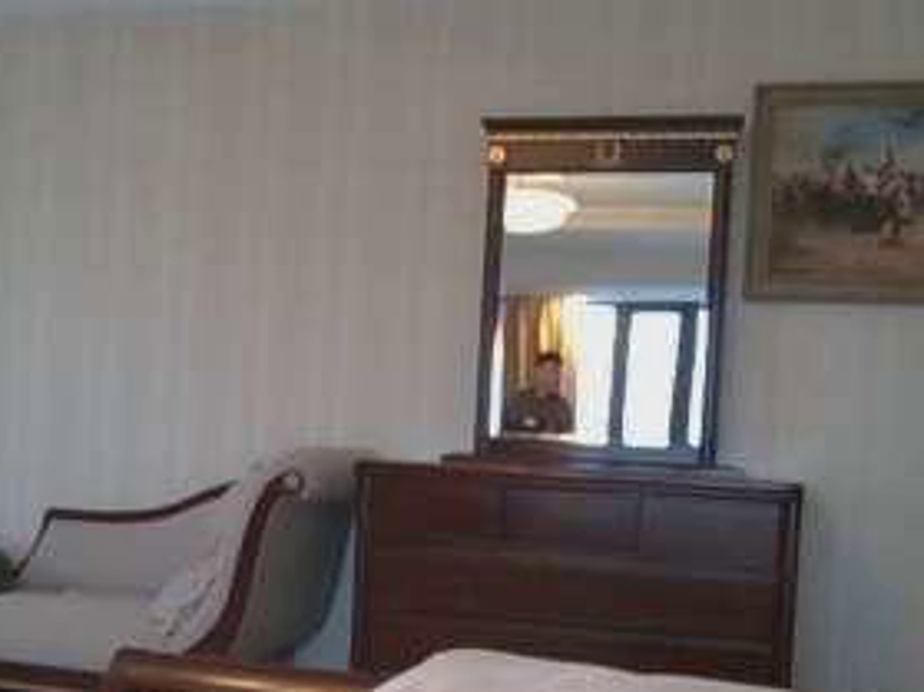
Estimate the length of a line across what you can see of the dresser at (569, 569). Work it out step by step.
True span ≈ 110.1 cm
Edge pixels: (357, 564), (795, 575)
Span in pixels = √((795 − 357)² + (575 − 564)²) = 438 px
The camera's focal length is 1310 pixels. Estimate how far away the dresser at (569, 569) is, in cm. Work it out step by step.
Distance from the camera = focal length × true span ÷ span in pixels = 1310 × 110.1 ÷ 438 = 329.3 cm
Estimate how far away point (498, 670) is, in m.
1.794
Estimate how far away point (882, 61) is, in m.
3.467
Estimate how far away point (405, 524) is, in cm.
339.3
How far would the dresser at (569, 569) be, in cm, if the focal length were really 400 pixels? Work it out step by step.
Distance from the camera = focal length × true span ÷ span in pixels = 400 × 110.1 ÷ 438 = 100.5 cm
